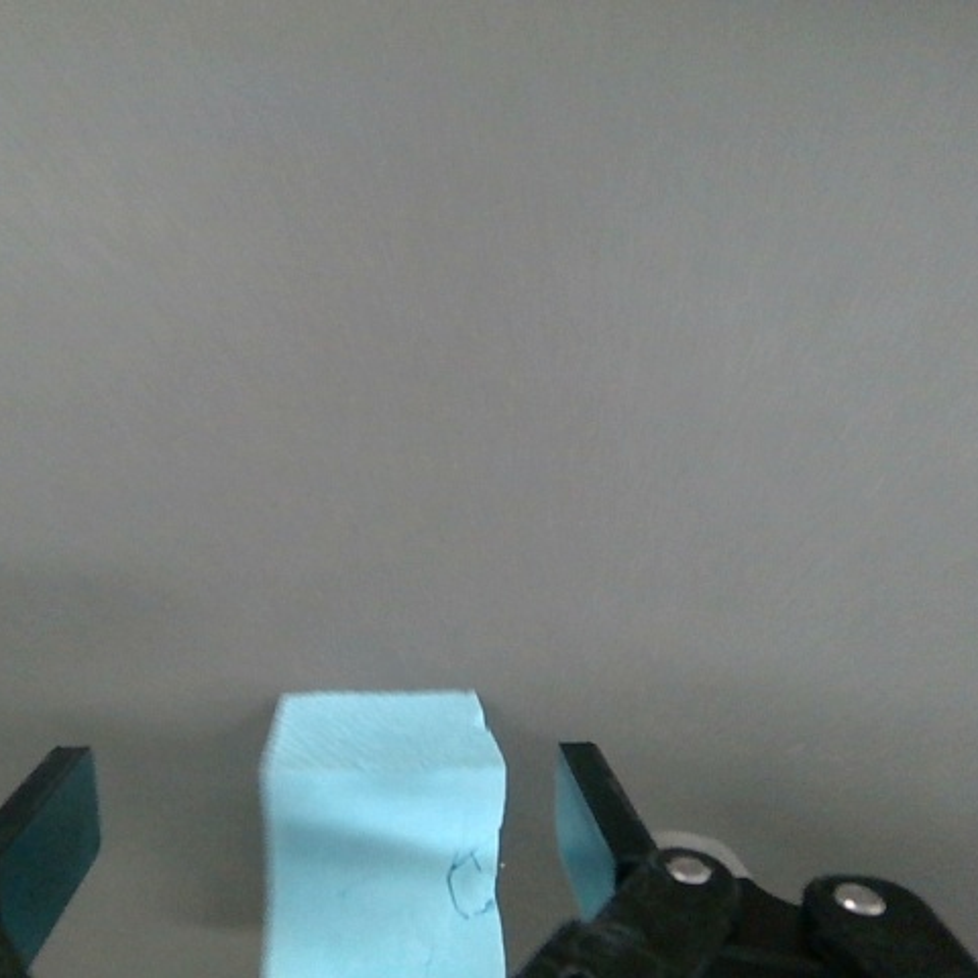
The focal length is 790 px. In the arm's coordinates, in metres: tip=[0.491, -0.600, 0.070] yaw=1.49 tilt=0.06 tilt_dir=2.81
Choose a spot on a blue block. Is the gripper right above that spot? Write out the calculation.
Blue block: at (379, 783)
Where the gripper would land: (341, 706)
Error right in the image ≈ 0.011 m
Error up in the image ≈ -0.011 m
Image right, in the arm's axes = (cos(yaw), sin(yaw)) = (cos(1.49), sin(1.49)) = (0.081, 0.997)
Image up, in the arm's axes = (-sin(yaw), cos(yaw)) = (-0.997, 0.081)
Move = error right · image right + error up · image up = 0.011 · (0.081, 0.997) + (-0.011) · (-0.997, 0.081) = (0.012, 0.010) m
New position = tip + move = (0.491, -0.600) + (0.012, 0.010) = (0.503, -0.590) m
Distance to move = √(0.012² + 0.010²) = 0.016 m
Lined up (within 0.02 m)? 0.016 < 0.02, so yes
